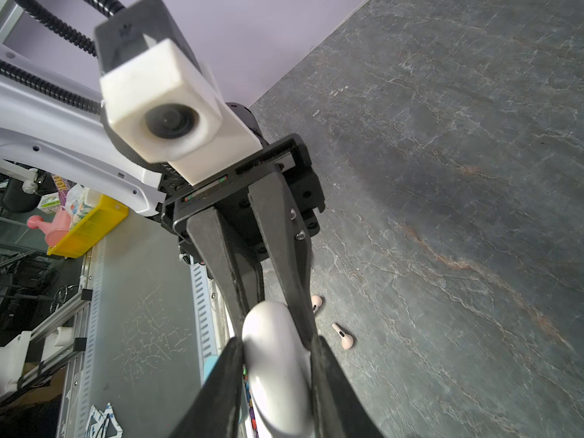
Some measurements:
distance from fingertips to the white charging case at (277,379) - 13 mm.
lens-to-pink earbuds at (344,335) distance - 303 mm.
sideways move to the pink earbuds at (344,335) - Right by 86 mm.
